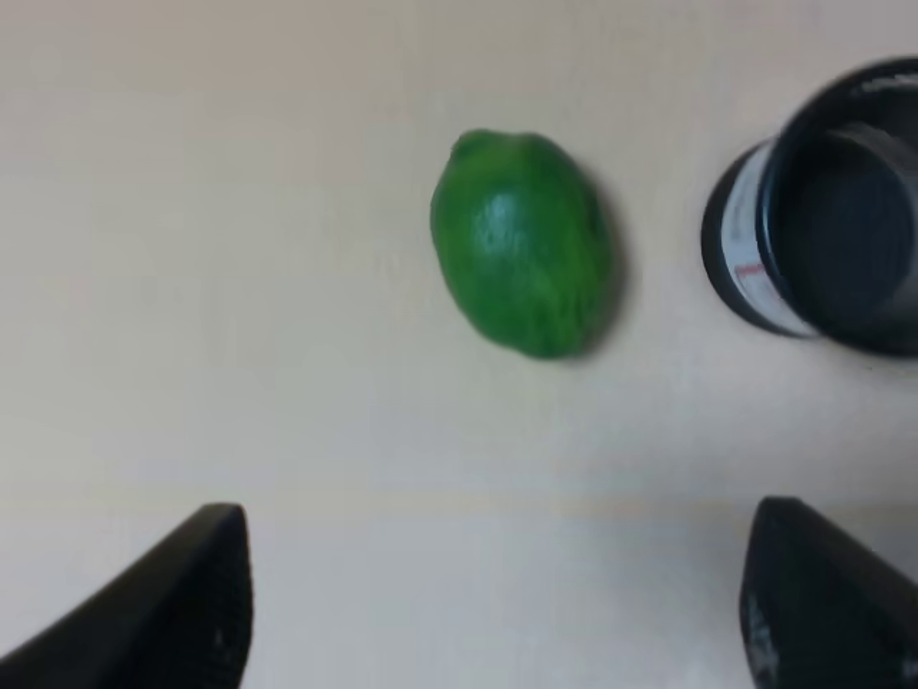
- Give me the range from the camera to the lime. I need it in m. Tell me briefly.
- Somewhere near 0.272 metres.
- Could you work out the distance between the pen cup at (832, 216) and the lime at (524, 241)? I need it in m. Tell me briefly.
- About 0.088 metres, straight-line.
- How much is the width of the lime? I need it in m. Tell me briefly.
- 0.059 metres, roughly.
